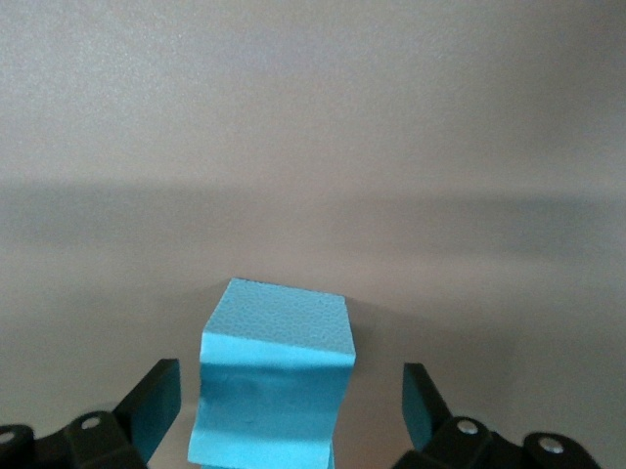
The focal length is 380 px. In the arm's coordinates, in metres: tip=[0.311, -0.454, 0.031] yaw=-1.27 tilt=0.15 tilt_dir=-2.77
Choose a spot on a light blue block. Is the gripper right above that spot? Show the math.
Light blue block: at (274, 391)
Where the gripper would land: (292, 381)
Offset right in the picture ~ -0.006 m
Offset up in the picture ~ 0.008 m, ignoring height (the point only appears below the landing spot because of the viewpoint)
Picture right, in the arm's axes = (cos(yaw), sin(yaw)) = (cos(-1.27), sin(-1.27)) = (0.296, -0.955)
Picture up, in the arm's axes = (-sin(yaw), cos(yaw)) = (0.955, 0.296)
Move = offset right * picture right + offset up * picture up = -0.006 * (0.296, -0.955) + 0.008 * (0.955, 0.296) = (0.006, 0.008) m
Target = tip + move = (0.311, -0.454) + (0.006, 0.008) = (0.317, -0.446) m
Length of the move = sqrt(0.006**2 + 0.008**2) = 0.010 m
Lined up (within 0.02 m)? 0.010 < 0.02, so yes
